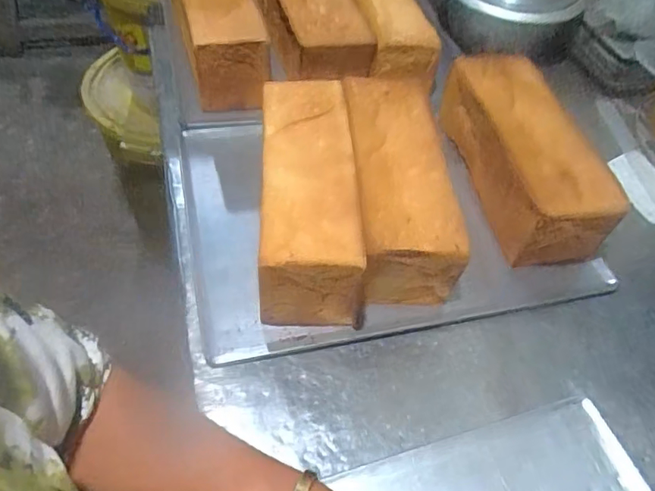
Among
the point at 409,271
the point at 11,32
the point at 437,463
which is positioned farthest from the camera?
the point at 11,32

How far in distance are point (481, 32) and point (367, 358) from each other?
567mm

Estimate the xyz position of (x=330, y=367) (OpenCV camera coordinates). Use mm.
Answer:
(3, 117, 504)

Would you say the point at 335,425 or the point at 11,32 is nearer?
the point at 335,425

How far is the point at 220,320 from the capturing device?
0.52 meters

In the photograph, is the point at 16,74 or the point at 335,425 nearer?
the point at 335,425

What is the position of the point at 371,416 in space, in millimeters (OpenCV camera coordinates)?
(40, 158, 484)

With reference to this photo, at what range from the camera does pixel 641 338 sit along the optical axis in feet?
1.83

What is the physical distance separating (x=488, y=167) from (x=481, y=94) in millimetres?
97

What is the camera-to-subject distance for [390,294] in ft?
1.75

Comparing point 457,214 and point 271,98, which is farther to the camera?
point 271,98

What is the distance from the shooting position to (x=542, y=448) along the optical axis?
0.46 metres

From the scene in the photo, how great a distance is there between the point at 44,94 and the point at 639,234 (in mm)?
2230

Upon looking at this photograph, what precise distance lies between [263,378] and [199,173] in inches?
11.71

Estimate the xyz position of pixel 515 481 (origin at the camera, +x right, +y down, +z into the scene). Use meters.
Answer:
(0.159, 0.199, 0.443)

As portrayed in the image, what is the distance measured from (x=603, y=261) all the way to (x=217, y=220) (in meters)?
0.44

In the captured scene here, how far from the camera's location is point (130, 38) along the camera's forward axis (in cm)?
109.0

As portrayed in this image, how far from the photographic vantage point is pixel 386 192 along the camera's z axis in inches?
20.96

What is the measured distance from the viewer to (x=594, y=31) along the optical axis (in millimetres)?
761

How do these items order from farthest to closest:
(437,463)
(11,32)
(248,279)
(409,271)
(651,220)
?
(11,32)
(651,220)
(248,279)
(409,271)
(437,463)

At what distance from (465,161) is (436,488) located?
1.334 ft

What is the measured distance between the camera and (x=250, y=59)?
686mm

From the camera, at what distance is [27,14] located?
2.12 m
